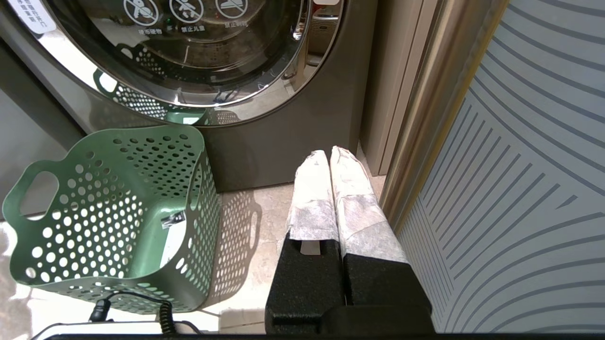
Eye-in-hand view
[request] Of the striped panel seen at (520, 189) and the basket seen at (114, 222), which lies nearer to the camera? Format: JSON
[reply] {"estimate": "striped panel"}
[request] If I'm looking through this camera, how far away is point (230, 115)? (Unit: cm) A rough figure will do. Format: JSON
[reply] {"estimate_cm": 67}
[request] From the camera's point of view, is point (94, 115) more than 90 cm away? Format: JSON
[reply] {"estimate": false}
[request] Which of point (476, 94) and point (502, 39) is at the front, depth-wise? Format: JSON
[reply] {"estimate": "point (502, 39)"}
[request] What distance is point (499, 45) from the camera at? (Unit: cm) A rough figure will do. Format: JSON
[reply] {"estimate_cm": 23}
